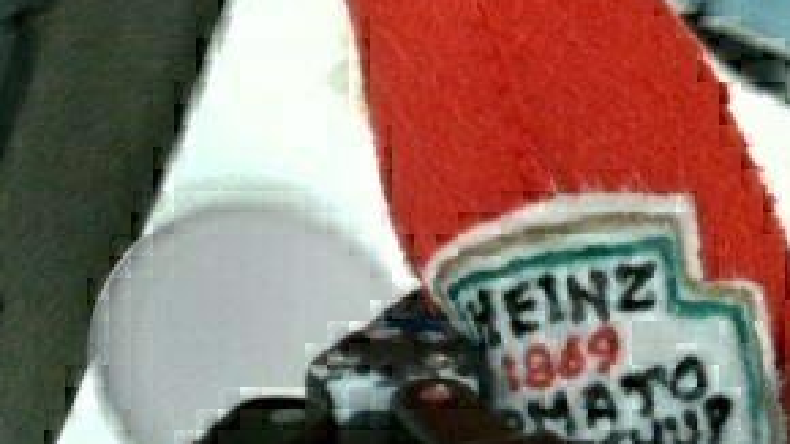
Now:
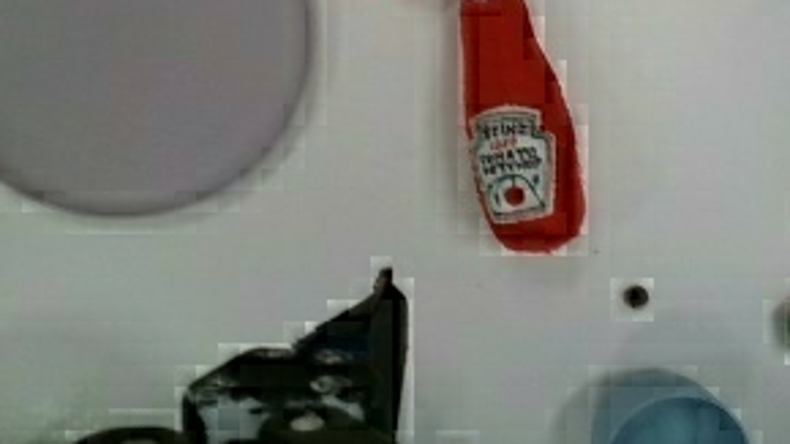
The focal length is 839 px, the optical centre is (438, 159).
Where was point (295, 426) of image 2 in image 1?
on the gripper
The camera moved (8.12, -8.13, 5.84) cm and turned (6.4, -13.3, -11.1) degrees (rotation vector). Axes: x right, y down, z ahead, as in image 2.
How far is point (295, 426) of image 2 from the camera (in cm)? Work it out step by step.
Match in image 1: it moves with the camera, so can't triangulate
Depth by eye ≈ 10.1 cm
